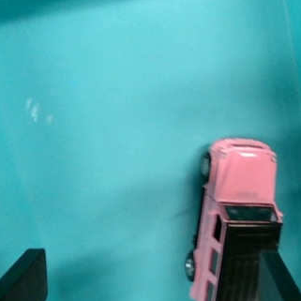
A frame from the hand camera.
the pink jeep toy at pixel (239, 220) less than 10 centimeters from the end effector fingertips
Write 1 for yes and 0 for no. 1
